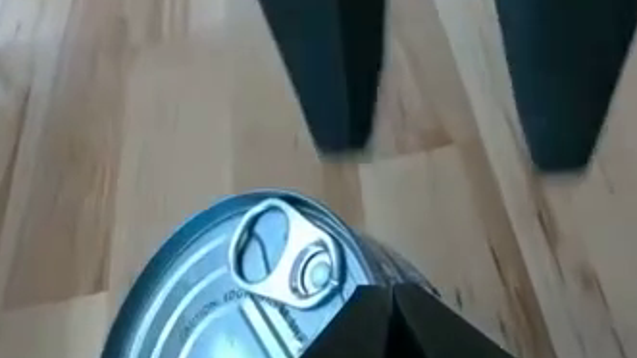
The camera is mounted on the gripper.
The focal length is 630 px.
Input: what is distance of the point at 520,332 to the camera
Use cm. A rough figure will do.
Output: Approximately 17 centimetres.
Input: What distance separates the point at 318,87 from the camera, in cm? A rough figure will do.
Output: Somewhere near 10 centimetres.
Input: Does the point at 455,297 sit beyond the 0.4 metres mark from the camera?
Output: no
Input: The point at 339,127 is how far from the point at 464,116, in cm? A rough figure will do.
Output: About 13 centimetres.
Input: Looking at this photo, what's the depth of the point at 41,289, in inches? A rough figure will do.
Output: The depth is 8 inches.
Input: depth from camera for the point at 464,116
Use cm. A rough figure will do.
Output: That's 22 centimetres.
